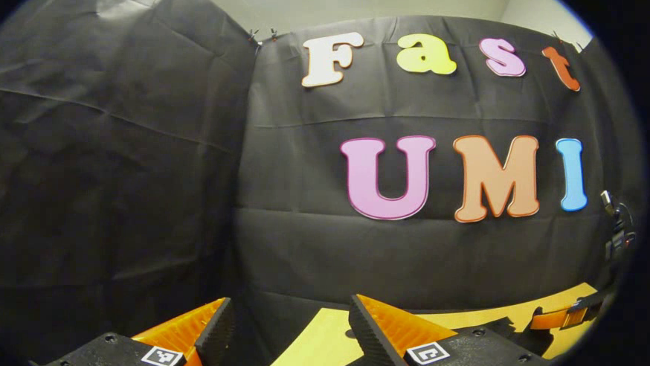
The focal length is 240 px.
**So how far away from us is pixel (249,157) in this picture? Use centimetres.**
roughly 91.3cm

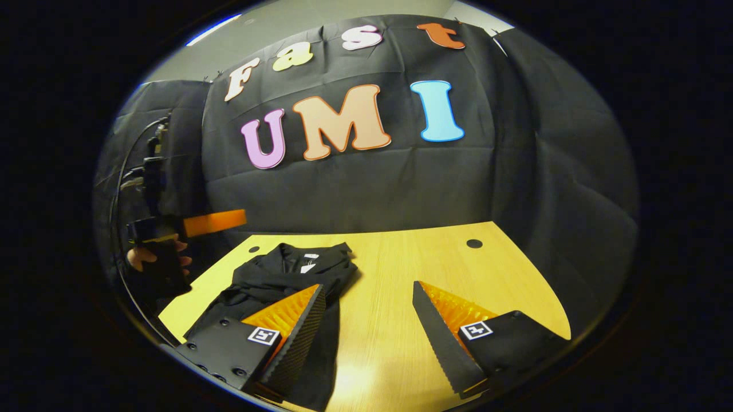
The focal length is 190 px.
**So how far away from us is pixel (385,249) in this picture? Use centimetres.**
roughly 56.8cm

